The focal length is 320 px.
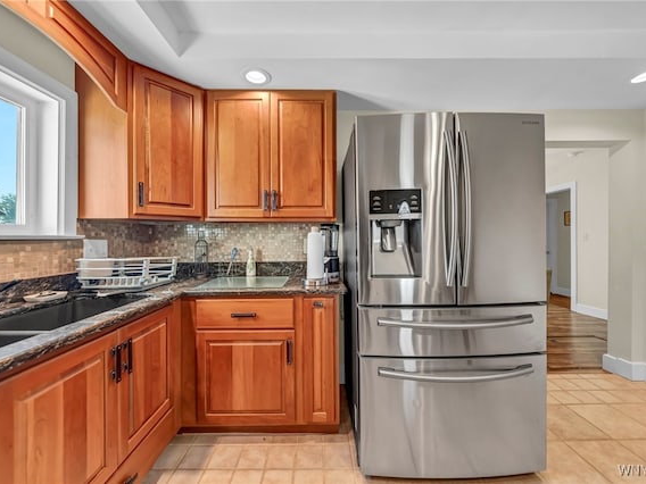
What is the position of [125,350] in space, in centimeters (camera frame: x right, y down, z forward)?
(-83, 46, 136)

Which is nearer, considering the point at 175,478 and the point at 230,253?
the point at 175,478

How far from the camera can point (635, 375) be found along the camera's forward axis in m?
2.59

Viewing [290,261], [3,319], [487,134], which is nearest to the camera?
[3,319]

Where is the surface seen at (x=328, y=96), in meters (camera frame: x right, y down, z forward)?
(0.03, -0.97, 2.14)

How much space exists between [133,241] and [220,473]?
156 centimetres

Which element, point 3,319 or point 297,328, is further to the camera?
point 297,328

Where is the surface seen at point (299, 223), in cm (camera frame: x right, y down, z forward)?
(-18, -14, 249)

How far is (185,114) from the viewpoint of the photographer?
2.08m

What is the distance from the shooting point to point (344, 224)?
2450mm

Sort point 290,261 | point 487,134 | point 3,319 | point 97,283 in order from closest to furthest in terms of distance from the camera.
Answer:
point 3,319 < point 487,134 < point 97,283 < point 290,261

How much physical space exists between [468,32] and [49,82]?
2262 mm

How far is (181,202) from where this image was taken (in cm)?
207

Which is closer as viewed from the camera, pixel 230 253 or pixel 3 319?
pixel 3 319

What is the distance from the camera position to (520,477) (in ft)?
5.29

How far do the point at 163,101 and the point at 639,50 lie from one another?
272 cm

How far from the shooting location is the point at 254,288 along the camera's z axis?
1.92 m

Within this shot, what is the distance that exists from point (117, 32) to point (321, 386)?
2.14m

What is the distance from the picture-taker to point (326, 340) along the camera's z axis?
1859mm

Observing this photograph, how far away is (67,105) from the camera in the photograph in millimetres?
1834

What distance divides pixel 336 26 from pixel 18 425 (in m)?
2.09

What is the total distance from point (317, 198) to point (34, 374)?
1.61 meters

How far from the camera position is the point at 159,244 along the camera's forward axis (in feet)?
8.04
